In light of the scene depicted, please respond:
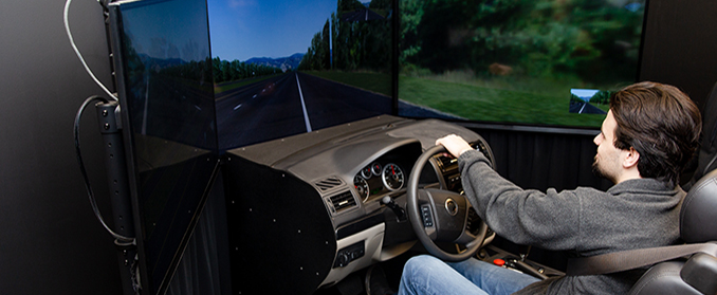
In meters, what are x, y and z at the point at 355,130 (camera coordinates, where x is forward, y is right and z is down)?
(2.30, -0.01, -0.08)

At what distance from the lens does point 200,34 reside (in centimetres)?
180

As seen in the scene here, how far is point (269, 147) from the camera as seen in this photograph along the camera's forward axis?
2.11 m

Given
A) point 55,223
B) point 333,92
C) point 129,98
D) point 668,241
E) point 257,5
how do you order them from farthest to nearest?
point 333,92 → point 257,5 → point 55,223 → point 668,241 → point 129,98

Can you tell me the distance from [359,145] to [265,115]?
509 mm

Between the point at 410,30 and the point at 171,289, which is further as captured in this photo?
the point at 410,30

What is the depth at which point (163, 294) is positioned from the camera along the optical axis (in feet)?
3.87

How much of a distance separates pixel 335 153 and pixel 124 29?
3.51 ft

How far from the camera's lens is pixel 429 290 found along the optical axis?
4.91 feet

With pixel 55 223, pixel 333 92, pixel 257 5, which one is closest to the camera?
pixel 55 223

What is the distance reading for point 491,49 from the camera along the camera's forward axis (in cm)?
263

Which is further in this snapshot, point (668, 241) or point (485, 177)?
point (485, 177)

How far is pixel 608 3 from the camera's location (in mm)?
2393

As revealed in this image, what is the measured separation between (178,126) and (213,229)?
30.0 inches

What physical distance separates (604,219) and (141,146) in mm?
1046

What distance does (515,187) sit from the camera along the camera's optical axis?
1.36 meters

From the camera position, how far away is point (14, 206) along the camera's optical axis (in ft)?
5.55

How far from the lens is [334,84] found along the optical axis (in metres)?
2.51

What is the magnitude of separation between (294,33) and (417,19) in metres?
0.72

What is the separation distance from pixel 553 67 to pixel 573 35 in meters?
0.18

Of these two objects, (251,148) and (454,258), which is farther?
(251,148)

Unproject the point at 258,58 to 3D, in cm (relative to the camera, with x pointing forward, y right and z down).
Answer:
(218, -43, -38)

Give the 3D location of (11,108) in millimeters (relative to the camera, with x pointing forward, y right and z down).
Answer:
(1644, -1099, -124)
